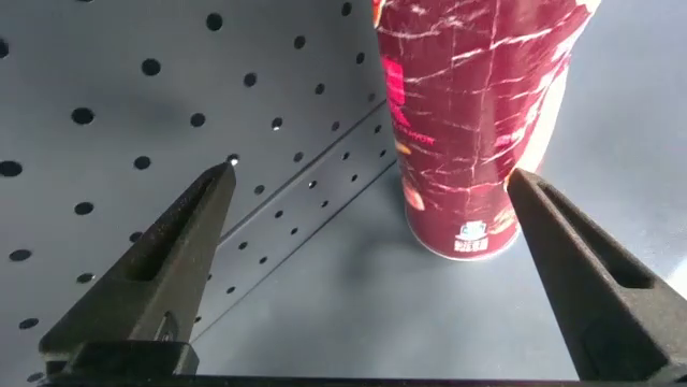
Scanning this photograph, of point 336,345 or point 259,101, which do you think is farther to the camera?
point 336,345

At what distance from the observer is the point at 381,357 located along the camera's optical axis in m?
0.183

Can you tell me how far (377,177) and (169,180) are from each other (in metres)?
0.135

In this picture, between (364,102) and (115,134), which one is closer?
(115,134)

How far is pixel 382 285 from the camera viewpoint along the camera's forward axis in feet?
0.662

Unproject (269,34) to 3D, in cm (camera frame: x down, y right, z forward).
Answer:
(-6.0, -2.7, 12.8)

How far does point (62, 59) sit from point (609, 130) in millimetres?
261

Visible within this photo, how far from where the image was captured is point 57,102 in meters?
0.099

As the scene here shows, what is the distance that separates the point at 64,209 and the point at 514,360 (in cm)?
19.7

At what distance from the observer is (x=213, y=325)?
209 mm

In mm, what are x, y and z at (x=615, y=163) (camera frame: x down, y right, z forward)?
(-19, 154, 197)

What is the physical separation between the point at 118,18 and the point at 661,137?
268 mm

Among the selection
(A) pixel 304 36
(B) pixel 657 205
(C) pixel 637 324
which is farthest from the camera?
(B) pixel 657 205

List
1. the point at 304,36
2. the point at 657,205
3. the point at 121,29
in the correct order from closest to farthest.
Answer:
the point at 121,29, the point at 304,36, the point at 657,205

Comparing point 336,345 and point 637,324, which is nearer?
point 637,324

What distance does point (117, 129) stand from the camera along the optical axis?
4.47 inches

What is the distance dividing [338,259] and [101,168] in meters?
0.134

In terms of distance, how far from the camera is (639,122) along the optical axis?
0.683 ft

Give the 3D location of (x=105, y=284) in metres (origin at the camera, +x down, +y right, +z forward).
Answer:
(0.019, -0.051, 0.075)

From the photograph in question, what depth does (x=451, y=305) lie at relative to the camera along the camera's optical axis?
18.7 cm

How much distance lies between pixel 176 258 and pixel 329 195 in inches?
5.22

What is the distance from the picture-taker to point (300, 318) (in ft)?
0.661

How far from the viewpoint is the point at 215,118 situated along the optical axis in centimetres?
13.4
